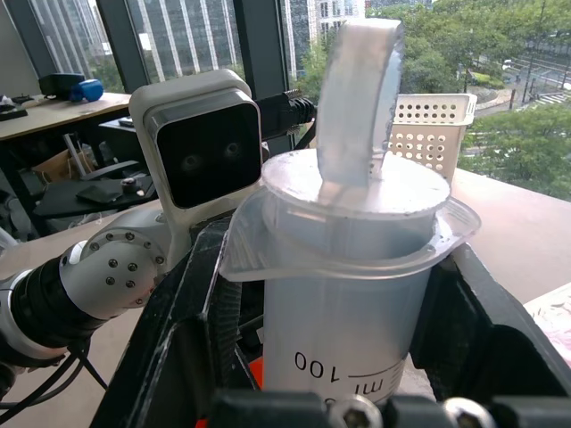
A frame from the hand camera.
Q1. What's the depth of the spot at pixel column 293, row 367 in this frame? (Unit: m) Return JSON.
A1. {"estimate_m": 0.082}

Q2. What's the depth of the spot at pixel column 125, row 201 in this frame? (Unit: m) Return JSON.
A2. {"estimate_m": 1.071}

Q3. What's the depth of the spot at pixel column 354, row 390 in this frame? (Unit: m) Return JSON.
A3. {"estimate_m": 0.081}

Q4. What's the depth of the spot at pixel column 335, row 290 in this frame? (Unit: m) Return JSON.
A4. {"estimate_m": 0.070}

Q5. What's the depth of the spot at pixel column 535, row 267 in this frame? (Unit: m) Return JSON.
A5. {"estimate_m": 0.370}

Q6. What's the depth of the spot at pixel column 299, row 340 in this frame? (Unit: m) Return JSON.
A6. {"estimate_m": 0.078}

